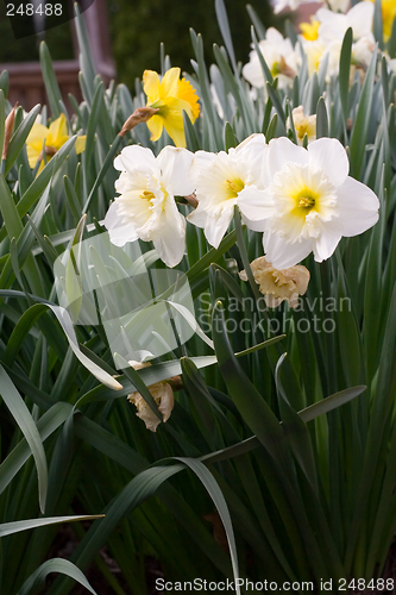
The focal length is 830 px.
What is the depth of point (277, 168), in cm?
54.2
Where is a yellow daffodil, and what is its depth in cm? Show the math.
Pixel: (170, 104)
Edges: (164, 74), (177, 145)
Size in pixels = √((177 - 164)² + (145 - 74)²) = 72 px
Real size ≈ 6.0 cm
Depth = focal length × real size / size in pixels = 830 × 6.0 / 72 = 69.2 cm
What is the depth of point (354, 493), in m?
0.650
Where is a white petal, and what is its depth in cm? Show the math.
Pixel: (357, 207)
Edges: (352, 177), (359, 232)
Size in pixels = √((359 - 352)² + (232 - 177)²) = 55 px
Real size ≈ 3.5 cm
Depth = focal length × real size / size in pixels = 830 × 3.5 / 55 = 52.8 cm
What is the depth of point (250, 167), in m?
0.549
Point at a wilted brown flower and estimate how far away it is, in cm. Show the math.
Pixel: (278, 282)
Edges: (242, 270), (306, 290)
Size in pixels = √((306 - 242)² + (290 - 270)²) = 67 px
Real size ≈ 4.5 cm
Depth = focal length × real size / size in pixels = 830 × 4.5 / 67 = 55.7 cm
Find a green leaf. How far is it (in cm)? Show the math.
Pixel: (247, 394)
Edges: (213, 308), (286, 468)
Size in pixels = √((286 - 213)² + (468 - 308)²) = 176 px
Real size ≈ 12.1 cm
Depth = focal length × real size / size in pixels = 830 × 12.1 / 176 = 57.1 cm
